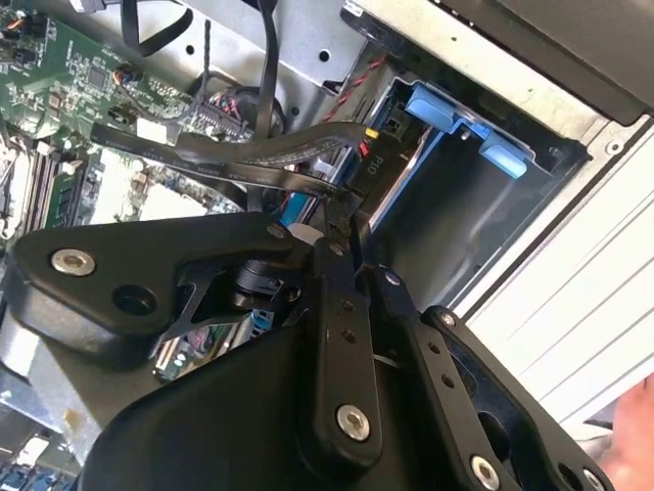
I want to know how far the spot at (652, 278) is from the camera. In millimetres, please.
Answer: 332 mm
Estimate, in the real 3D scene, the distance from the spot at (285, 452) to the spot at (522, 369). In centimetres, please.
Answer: 39.5 cm
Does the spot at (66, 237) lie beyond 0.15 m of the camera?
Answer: Nope
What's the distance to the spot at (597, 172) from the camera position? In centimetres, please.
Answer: 13.0 cm
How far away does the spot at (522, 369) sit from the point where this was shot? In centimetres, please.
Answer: 39.2 cm
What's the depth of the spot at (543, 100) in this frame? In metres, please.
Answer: 0.121 m
